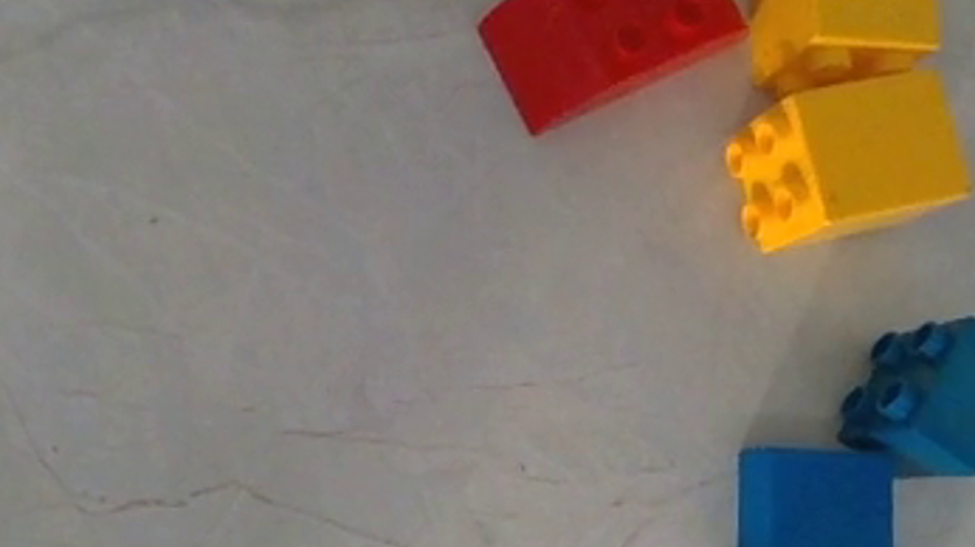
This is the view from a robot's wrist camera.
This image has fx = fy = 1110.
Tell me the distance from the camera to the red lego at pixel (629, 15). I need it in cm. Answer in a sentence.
It's about 26.4 centimeters away.
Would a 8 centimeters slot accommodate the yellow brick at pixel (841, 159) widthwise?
yep
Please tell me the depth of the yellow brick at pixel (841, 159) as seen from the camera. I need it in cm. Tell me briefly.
Depth: 25.2 centimeters.
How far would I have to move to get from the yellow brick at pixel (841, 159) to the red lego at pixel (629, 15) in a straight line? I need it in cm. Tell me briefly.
approx 6.0 centimeters
